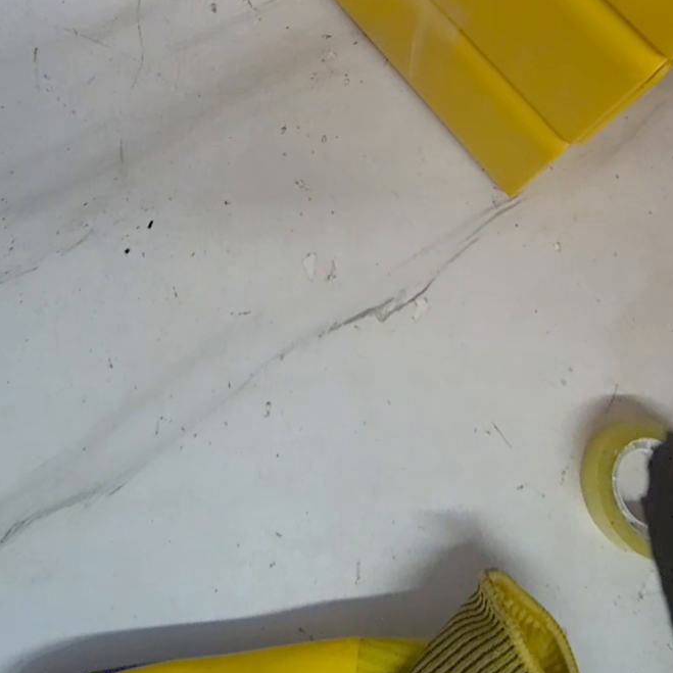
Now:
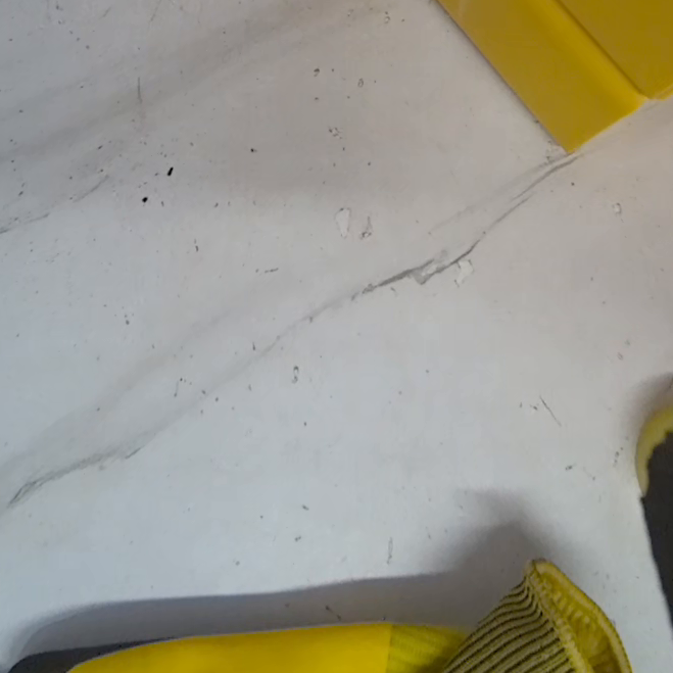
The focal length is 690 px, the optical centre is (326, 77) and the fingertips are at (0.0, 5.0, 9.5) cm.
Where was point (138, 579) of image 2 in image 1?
[122, 610]
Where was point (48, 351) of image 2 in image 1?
[37, 396]
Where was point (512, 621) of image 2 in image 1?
[467, 626]
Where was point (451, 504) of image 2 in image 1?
[413, 525]
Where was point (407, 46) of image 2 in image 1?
[365, 104]
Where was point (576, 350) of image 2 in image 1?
[523, 378]
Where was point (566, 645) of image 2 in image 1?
[516, 645]
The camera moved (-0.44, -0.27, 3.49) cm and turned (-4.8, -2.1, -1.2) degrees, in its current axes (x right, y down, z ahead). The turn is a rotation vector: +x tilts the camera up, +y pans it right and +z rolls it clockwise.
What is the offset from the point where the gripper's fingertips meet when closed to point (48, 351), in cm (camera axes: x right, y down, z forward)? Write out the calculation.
In image 1: (37, 396)
Lens distortion: small, but non-square pixels can throw off triangulation
Depth ≈ 28.1 cm
Right of the camera ≈ -11.3 cm
Down from the camera ≈ 10.5 cm
From the fingertips = (right, down, depth) - fingertips = (-11.3, 10.5, 28.1) - (0.0, 5.0, 9.5) = (-11.3, 5.5, 18.6) cm
Between the fingers? no
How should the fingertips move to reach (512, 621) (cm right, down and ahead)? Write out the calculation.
In image 1: (467, 626)
Lens distortion: small
Without the rotation = (467, 626) rotated by (4.8, 2.1, 1.2) degrees = (474, 544)
Parallax in y = 544 - 621 = -77 px
Pixels from centre = 544 - 77 = 467 px
Depth = (focal length * move down - pixels from centre * move ahead) / parallax = (690 * (-0.27) - 467 * 3.49) / (-77) = (-186.3 - 1629.83) / (-77) = -1816.13 / (-77) = 23.6 cm
Right of the camera ≈ 6.4 cm
Down from the camera ≈ 17.5 cm
From the fingertips = (right, down, depth) - fingertips = (6.4, 17.5, 23.6) - (0.0, 5.0, 9.5) = (6.4, 12.5, 14.1) cm
Between the fingers? no
